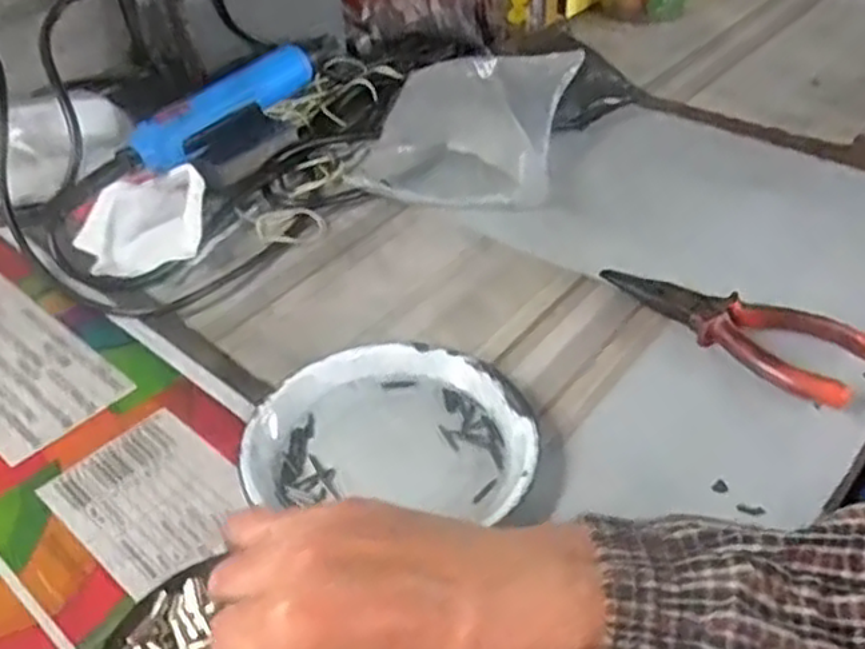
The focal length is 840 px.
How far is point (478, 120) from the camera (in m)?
0.580
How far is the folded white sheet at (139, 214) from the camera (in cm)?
53.8
